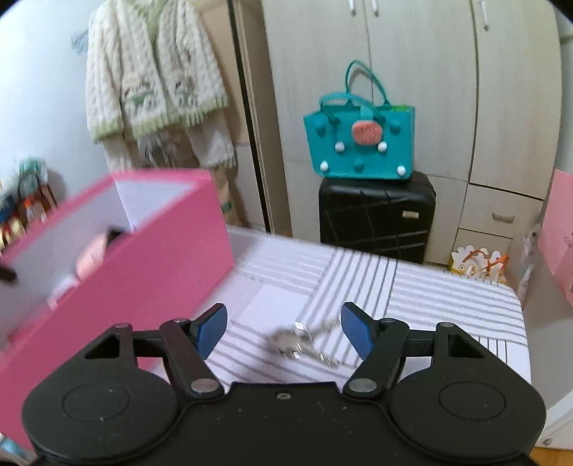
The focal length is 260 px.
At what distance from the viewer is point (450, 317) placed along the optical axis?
0.210 meters

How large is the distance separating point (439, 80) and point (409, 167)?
12.96 inches

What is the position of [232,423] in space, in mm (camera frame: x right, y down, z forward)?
(-10, 36, 45)

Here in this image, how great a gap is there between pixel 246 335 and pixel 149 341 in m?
0.153

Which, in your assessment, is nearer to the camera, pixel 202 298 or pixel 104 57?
pixel 202 298

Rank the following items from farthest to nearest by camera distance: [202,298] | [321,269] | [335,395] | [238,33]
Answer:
[238,33]
[321,269]
[202,298]
[335,395]

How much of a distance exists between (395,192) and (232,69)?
2.792ft

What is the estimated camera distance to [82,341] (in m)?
0.135

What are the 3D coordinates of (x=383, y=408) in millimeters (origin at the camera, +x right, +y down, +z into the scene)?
(22, 36, 49)

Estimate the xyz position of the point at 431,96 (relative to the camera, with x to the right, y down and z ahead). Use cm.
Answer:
(46.9, -48.0, 64.6)

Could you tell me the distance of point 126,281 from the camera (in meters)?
0.169

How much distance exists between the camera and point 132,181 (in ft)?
1.000

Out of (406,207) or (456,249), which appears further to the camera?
(456,249)

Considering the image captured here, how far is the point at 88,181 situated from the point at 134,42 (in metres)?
0.881

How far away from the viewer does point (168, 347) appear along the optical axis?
7.3cm

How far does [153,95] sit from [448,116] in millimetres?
1013

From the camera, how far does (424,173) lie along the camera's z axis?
0.810 m

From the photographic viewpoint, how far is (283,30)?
69.5 cm

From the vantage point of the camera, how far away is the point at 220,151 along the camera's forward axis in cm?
116.7

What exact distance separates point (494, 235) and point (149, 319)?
1.114m

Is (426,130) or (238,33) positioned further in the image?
(426,130)

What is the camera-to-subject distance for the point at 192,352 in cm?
7.1

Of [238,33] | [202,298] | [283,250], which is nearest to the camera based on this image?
[202,298]
